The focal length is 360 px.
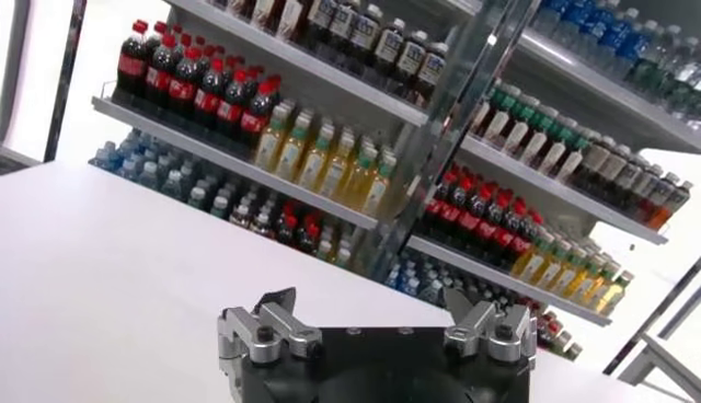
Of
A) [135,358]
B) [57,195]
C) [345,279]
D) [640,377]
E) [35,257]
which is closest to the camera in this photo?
[135,358]

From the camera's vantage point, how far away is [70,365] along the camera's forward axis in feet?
0.955

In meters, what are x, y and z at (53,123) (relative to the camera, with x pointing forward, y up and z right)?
(0.924, 0.212, -0.781)

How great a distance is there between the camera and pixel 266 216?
116.5 centimetres

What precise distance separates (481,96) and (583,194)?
1.819 ft

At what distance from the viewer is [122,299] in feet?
1.213

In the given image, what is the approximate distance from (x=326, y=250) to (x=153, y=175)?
0.578 m

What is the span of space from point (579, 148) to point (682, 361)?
0.700 m

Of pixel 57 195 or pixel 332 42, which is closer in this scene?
pixel 57 195

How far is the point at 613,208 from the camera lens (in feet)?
4.048

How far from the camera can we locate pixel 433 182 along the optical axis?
1.018m

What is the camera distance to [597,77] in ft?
3.555

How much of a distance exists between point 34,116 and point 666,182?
100.36 inches

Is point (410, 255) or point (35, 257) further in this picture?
point (410, 255)

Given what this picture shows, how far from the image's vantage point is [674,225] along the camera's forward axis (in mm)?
1732

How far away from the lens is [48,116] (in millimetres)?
1597

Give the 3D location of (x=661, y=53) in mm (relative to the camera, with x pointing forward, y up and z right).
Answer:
(1154, 491, 994)

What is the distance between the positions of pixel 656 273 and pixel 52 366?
7.751 ft

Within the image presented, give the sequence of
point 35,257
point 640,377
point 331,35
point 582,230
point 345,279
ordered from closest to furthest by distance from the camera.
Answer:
point 35,257, point 345,279, point 331,35, point 640,377, point 582,230

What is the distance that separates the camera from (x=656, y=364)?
111.8 centimetres

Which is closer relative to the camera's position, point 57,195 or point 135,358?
point 135,358

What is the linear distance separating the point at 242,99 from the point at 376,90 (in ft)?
1.265

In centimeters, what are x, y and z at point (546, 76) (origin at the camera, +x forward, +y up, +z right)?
(127.1, 45.8, 68.4)
